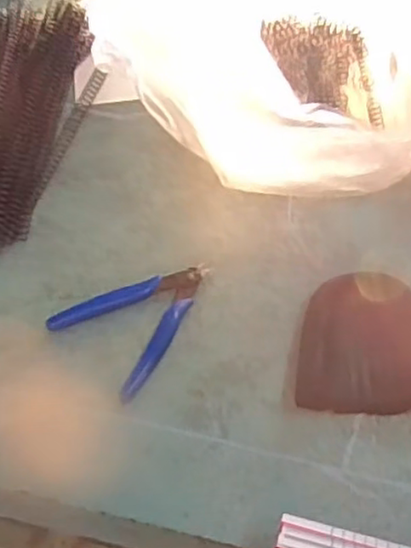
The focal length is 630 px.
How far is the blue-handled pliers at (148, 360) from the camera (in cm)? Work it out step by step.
Opposite edges: (46, 326), (203, 272)
Physical size parallel to the image plane ≈ 12.2 cm
Apparent size = √((203 - 46)² + (326 - 272)²) = 166 px
Distance from the camera = focal length · physical size / apparent size = 630 · 12.2 / 166 = 46.3 cm
